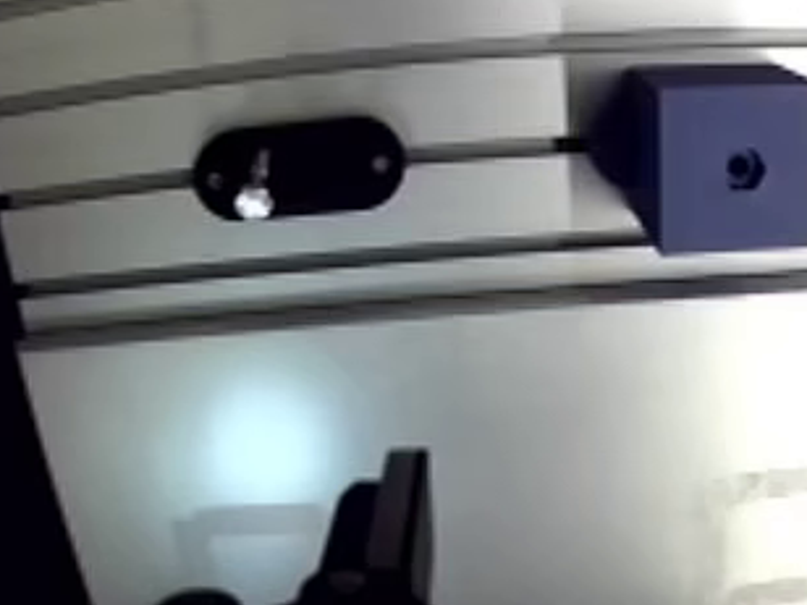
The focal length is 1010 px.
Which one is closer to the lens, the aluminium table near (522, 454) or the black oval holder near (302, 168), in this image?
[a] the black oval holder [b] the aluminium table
a
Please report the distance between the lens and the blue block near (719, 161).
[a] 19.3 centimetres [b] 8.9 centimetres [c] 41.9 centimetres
c
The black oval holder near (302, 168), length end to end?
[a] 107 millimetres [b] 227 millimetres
a
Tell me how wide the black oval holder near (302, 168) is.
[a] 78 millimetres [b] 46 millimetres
b
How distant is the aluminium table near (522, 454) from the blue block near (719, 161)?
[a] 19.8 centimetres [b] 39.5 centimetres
a
